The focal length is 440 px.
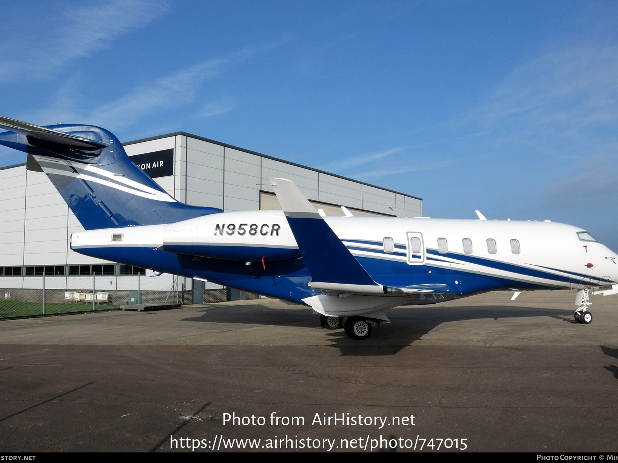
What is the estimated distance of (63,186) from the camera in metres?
13.0

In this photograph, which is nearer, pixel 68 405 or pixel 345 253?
pixel 68 405

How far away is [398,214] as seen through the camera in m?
40.3

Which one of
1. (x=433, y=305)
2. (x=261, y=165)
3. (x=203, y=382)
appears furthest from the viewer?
(x=261, y=165)

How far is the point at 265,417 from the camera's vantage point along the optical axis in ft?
19.4

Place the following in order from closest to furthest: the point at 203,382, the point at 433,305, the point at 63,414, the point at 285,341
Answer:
1. the point at 63,414
2. the point at 203,382
3. the point at 285,341
4. the point at 433,305

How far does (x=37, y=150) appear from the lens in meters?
12.4

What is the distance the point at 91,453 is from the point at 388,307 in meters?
7.53

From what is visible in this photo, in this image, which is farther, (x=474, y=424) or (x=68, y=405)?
(x=68, y=405)

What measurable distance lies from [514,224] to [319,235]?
7.57m

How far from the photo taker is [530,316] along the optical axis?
16121 mm

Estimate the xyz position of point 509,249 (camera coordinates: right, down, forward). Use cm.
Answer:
(582, 51, 1273)

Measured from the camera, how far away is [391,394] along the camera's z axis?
270 inches

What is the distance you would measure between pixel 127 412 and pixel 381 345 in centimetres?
640

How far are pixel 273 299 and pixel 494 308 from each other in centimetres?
1357

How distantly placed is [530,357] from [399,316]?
785 cm

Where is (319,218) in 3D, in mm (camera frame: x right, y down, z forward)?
(222, -252, 8849)

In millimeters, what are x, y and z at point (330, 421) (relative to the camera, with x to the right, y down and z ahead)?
(274, 2445, 5683)

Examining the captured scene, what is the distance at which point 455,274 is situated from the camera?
12310 mm

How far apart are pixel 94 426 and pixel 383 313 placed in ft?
25.1

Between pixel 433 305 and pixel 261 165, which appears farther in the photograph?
pixel 261 165

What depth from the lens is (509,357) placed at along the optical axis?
9097mm

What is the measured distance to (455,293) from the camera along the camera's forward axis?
12.0m
